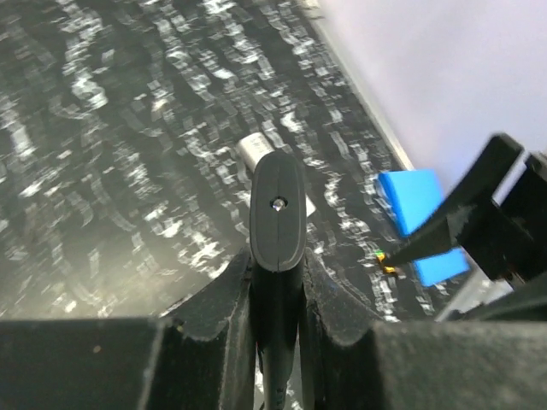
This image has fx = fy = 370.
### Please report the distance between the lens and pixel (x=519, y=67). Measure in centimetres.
It's 63.5 cm away.

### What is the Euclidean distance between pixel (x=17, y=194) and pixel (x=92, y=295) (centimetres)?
About 13.0 cm.

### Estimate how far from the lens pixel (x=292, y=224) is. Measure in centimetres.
Depth: 9.4 cm.

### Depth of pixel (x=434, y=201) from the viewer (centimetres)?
Close to 76.3 cm.

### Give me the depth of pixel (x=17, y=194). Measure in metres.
Its depth is about 0.386 m.

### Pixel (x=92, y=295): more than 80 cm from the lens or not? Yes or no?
no

